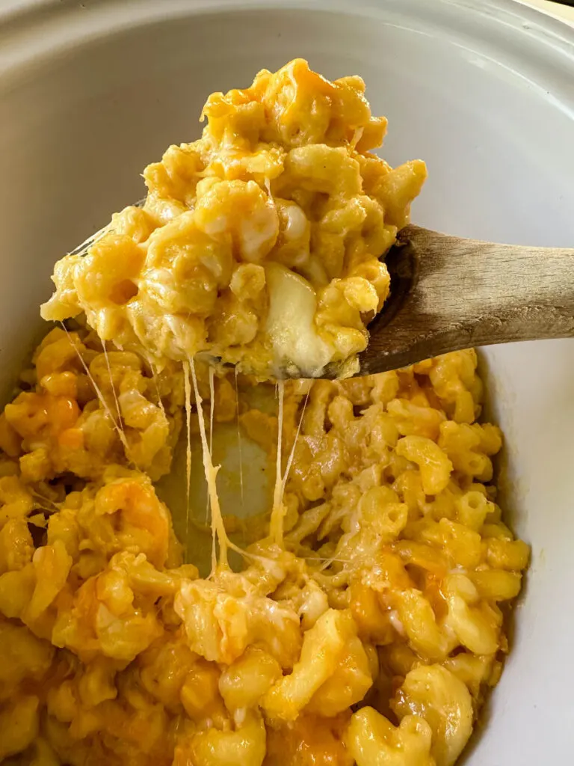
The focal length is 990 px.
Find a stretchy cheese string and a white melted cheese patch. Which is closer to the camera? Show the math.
Stretchy cheese string: pixel (211, 484), depth: about 29.0 cm
White melted cheese patch: pixel (294, 324), depth: about 24.4 cm
Compare the depths: 24.4 < 29.0
Answer: white melted cheese patch
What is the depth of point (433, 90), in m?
0.33
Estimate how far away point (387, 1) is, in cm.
33.4
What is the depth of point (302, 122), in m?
0.25
